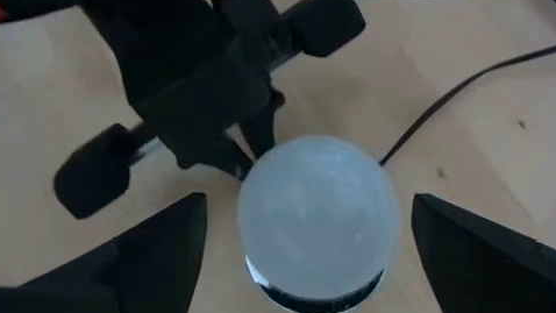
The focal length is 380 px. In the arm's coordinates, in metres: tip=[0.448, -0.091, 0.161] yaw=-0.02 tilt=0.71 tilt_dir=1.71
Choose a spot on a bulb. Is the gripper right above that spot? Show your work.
Bulb: at (318, 208)
Spot straight below the gripper: (310, 215)
Gap right in the image ≈ 0.003 m
Gap up in the image ≈ 0.002 m
Image right, in the arm's axes = (cos(yaw), sin(yaw)) = (cos(-0.02), sin(-0.02)) = (1.000, -0.020)
Image up, in the arm's axes = (-sin(yaw), cos(yaw)) = (0.020, 1.000)
Move = gap right * image right + gap up * image up = 0.003 * (1.000, -0.020) + 0.002 * (0.020, 1.000) = (0.003, 0.002) m
Target = tip + move = (0.448, -0.091) + (0.003, 0.002) = (0.451, -0.089) m
Length of the move = sqrt(0.003^2 + 0.002^2) = 0.004 m
Lined up (within 0.02 m)? 0.004 < 0.02, so yes
